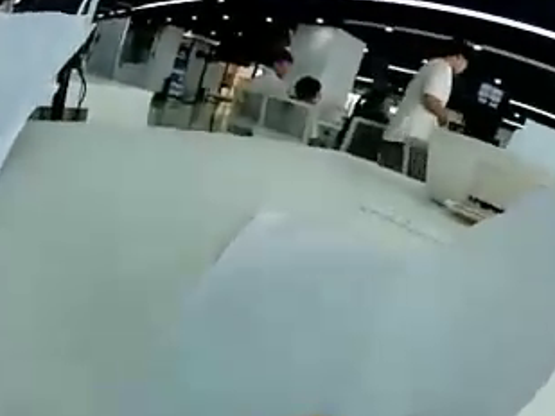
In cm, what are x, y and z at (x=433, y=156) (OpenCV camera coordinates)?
(30.6, -10.8, 70.4)

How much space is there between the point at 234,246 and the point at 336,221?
15.5cm

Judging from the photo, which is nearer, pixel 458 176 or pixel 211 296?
pixel 211 296

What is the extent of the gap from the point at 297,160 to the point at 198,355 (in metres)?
0.626

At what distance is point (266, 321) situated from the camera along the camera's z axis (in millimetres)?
175

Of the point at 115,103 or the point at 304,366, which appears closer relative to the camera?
the point at 304,366

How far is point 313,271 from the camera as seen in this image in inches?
9.68

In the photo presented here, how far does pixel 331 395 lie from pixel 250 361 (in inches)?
1.38

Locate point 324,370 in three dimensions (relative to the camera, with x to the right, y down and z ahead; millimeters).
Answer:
(17, 66, 145)

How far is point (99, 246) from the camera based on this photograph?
0.205 m

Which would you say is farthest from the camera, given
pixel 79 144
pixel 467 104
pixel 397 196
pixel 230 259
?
pixel 467 104

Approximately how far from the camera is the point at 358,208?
467mm

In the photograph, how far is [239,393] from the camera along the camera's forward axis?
123mm

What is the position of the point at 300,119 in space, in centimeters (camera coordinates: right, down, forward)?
(15.9, -68.4, 286.9)

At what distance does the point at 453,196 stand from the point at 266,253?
57.2 cm

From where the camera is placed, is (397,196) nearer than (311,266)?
No

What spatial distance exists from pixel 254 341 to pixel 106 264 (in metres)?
0.093

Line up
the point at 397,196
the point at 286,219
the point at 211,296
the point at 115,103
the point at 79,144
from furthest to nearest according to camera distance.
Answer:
the point at 115,103 → the point at 397,196 → the point at 79,144 → the point at 286,219 → the point at 211,296

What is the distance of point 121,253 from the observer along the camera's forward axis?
205 mm

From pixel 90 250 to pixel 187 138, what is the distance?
491 millimetres

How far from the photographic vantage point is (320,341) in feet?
0.547

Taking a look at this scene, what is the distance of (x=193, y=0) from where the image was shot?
17.391ft

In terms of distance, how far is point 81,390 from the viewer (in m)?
0.105
